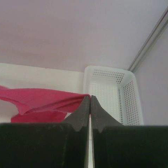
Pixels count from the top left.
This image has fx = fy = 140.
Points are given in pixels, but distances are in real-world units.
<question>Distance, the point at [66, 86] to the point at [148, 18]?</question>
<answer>About 49.0 cm, straight-line.</answer>
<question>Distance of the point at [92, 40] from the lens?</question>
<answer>It's about 58.9 cm away.</answer>
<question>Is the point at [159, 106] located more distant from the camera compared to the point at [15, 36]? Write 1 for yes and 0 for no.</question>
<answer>0</answer>
